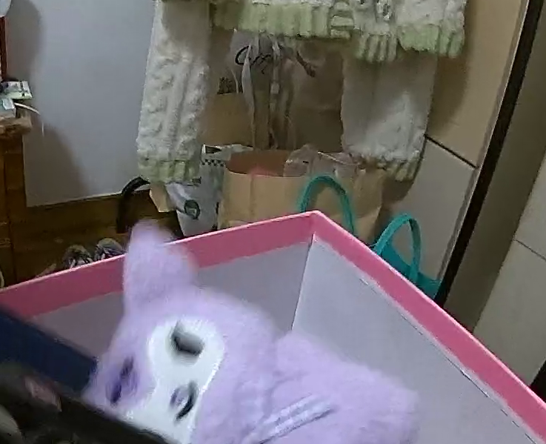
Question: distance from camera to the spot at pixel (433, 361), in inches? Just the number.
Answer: 8.5

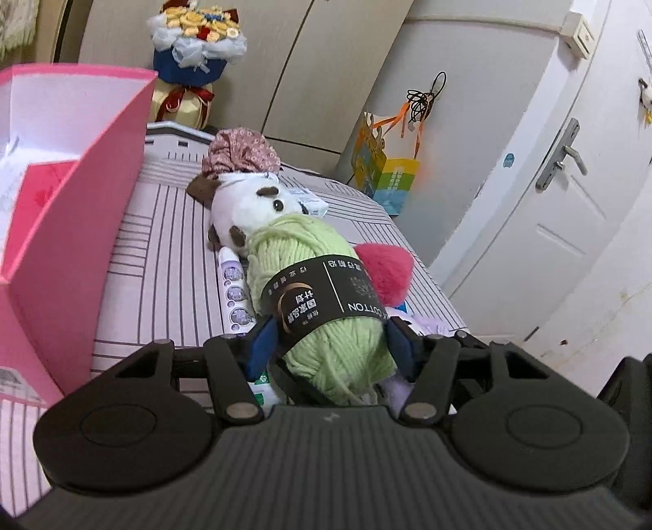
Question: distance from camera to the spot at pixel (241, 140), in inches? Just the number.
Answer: 13.0

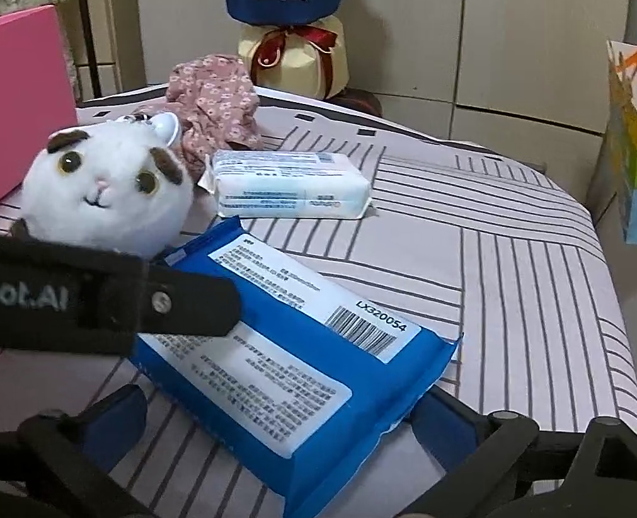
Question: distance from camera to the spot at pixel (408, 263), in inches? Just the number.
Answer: 8.9

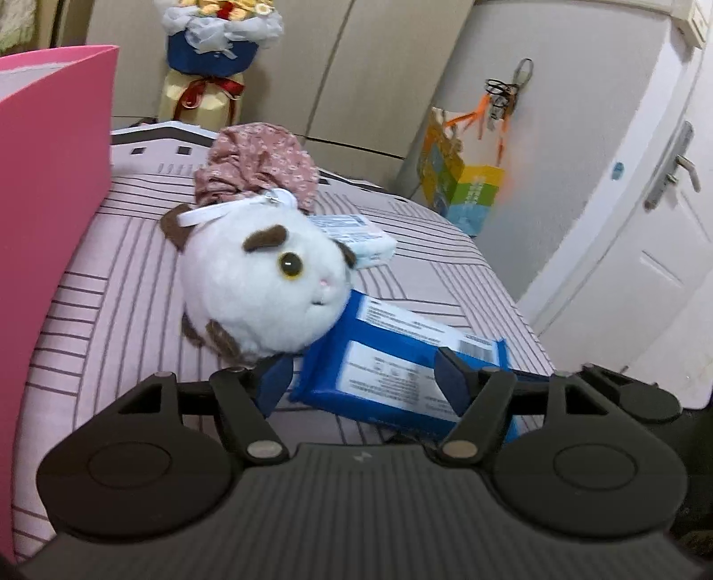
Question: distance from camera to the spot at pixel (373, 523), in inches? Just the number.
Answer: 1.6

